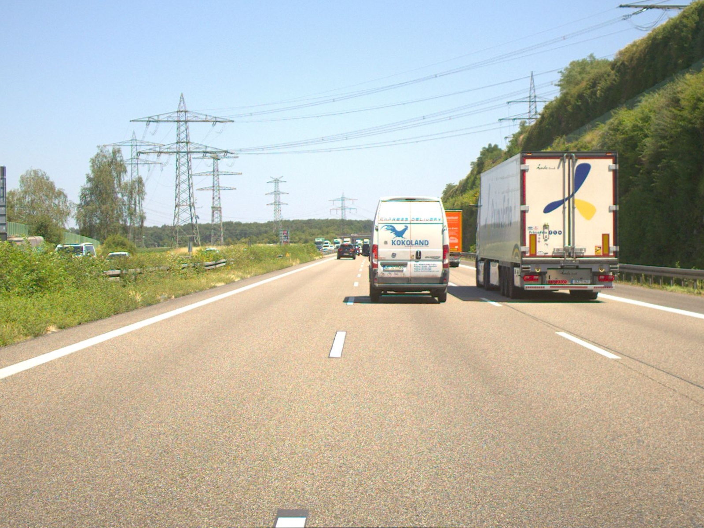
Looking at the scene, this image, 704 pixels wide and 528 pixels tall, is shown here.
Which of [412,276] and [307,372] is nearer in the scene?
[307,372]

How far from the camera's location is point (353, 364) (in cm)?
1881

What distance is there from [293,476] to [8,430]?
3.40 meters

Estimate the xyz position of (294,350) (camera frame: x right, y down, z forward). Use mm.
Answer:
(-813, 1204, 21197)

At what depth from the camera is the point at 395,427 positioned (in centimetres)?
1249

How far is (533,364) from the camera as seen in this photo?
1896 cm

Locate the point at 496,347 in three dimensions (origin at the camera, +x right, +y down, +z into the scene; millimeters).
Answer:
(2091, 1204, 21793)

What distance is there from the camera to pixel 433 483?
31.5 ft

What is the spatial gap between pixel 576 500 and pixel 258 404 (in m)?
5.57

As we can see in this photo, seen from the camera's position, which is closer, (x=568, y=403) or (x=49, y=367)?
(x=568, y=403)

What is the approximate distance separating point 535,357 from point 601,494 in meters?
10.8

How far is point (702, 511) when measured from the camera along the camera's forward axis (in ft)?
28.7

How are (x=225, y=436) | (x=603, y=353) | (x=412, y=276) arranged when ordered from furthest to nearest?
(x=412, y=276), (x=603, y=353), (x=225, y=436)

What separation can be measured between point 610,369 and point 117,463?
29.9 feet

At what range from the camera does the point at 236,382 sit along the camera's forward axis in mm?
16349

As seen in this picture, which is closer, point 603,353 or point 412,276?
point 603,353

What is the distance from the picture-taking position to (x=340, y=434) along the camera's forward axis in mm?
11926

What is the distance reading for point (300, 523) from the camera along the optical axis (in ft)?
26.7

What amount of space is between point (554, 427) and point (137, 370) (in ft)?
21.8

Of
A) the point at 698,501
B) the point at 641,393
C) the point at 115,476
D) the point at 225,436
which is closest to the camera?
the point at 698,501

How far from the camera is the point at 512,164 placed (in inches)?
1791

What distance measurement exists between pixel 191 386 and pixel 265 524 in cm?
750

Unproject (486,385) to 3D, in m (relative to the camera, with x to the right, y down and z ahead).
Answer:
(1.42, 1.28, 15.95)
